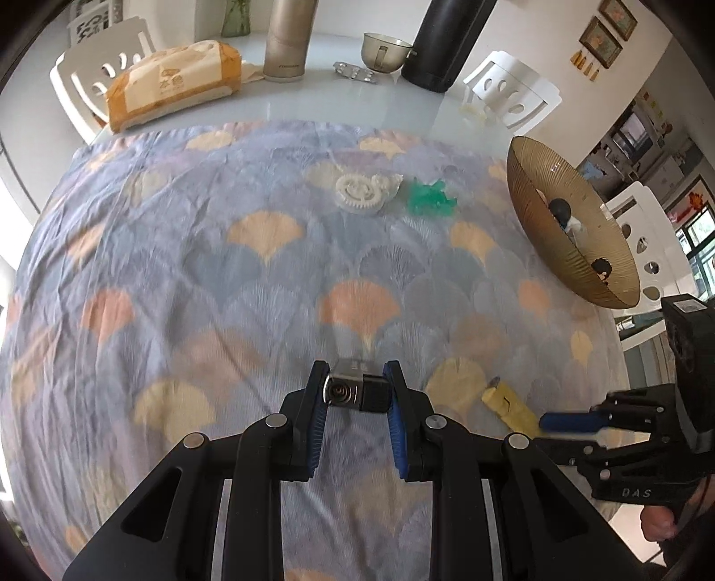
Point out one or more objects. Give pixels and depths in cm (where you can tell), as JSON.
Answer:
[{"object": "white gear", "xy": [361, 190], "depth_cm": 22.3}, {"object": "glass cup", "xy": [384, 51]}, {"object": "green spiky toy", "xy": [428, 196], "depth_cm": 23.9}, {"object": "black flask", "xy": [447, 45]}, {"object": "patterned cloth", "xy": [223, 277], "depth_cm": 17.4}, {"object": "ribbed brown bowl", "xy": [536, 223], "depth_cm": 21.8}]

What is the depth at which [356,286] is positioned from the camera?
196mm

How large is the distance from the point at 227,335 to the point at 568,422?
25.7 cm

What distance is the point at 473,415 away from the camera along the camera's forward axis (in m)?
0.17

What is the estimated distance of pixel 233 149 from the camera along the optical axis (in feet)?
0.75

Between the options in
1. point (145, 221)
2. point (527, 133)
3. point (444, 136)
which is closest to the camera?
point (145, 221)

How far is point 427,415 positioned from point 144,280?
0.648 ft

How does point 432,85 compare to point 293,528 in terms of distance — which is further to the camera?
point 432,85

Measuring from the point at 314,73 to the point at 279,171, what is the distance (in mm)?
312

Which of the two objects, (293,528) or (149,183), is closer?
(293,528)

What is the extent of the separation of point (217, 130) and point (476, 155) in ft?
1.14

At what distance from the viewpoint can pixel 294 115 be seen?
28.0cm

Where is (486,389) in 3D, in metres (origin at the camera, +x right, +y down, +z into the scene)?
(0.101, 0.069, 0.185)

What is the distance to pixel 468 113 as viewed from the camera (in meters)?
0.43

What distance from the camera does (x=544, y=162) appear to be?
11.83 inches

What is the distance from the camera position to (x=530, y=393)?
192 millimetres

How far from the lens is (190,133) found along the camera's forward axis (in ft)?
0.75

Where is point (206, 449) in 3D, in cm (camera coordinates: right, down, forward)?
(-4.2, 4.3, 6.1)
